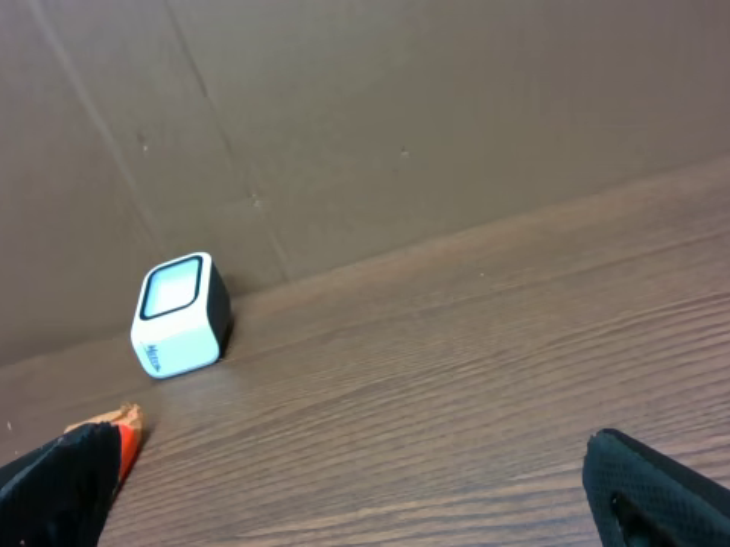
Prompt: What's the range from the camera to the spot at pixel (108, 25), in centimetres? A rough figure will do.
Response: ~53 centimetres.

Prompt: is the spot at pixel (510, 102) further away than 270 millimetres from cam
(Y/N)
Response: Y.

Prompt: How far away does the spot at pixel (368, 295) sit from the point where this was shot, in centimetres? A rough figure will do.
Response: ~56 centimetres.

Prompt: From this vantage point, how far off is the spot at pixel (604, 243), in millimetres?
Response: ~496 millimetres.

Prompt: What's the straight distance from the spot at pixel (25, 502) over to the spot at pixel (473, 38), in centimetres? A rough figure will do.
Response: ~57 centimetres.

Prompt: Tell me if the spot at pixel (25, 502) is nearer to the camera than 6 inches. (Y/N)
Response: Y.

